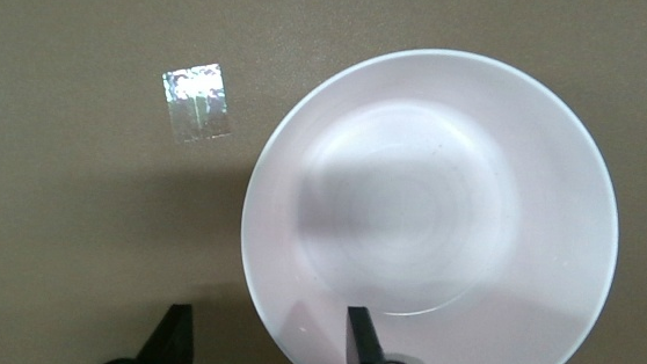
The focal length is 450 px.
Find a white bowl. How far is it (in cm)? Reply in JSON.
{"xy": [430, 193], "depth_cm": 18.5}
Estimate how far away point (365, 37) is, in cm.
18.2
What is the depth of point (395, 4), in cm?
18.1
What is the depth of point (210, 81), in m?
0.183
